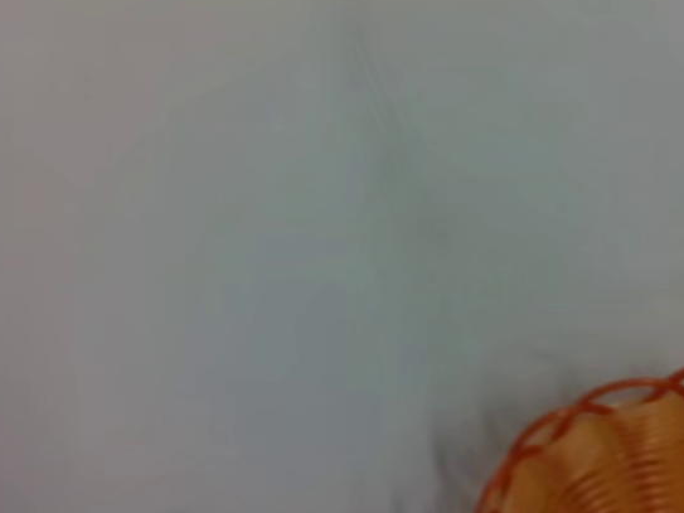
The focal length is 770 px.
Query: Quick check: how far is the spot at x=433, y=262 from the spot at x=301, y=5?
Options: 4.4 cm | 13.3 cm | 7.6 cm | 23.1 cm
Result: 13.3 cm
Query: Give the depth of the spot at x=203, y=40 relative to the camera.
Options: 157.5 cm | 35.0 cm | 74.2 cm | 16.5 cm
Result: 35.0 cm
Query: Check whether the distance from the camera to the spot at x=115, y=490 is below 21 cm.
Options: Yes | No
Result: No
